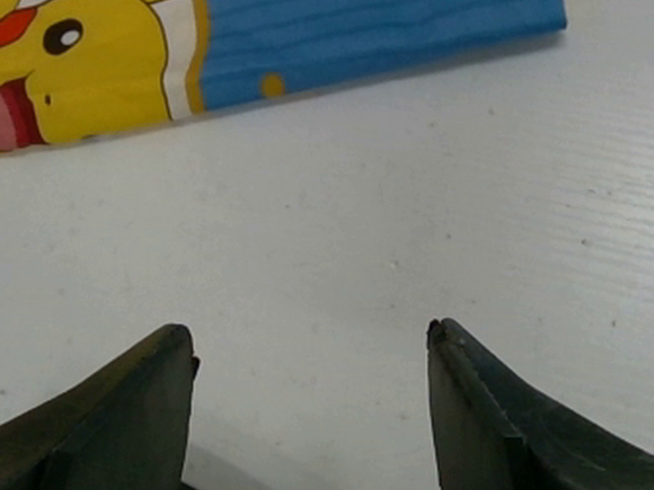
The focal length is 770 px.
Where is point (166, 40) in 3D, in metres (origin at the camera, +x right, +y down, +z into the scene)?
(-0.064, -0.082, 0.309)

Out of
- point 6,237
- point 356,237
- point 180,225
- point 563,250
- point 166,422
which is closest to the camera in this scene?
point 166,422

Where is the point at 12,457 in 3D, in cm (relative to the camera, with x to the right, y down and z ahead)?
(-3.5, 2.3, 8.5)

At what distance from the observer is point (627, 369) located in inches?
9.38

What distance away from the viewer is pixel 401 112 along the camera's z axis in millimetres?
280

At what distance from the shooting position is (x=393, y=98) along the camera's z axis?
28.1 cm

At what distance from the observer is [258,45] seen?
29.0 cm

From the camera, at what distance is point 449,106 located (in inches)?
10.76

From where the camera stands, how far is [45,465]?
3.22 inches

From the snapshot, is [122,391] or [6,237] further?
[6,237]

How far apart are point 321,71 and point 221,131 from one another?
0.163 feet

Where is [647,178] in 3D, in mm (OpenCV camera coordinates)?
(102, -21, 245)

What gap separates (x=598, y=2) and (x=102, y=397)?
8.69 inches

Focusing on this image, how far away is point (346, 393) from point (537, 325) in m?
0.069

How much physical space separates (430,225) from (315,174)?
0.048m

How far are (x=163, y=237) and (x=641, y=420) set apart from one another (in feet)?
0.604

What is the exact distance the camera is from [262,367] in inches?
11.03

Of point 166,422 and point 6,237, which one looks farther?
point 6,237

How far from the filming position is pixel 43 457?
8.5 centimetres

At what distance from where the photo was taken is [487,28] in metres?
0.259

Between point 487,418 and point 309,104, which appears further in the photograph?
point 309,104

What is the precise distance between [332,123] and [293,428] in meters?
0.112

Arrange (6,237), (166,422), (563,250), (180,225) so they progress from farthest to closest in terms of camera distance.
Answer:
(6,237) → (180,225) → (563,250) → (166,422)
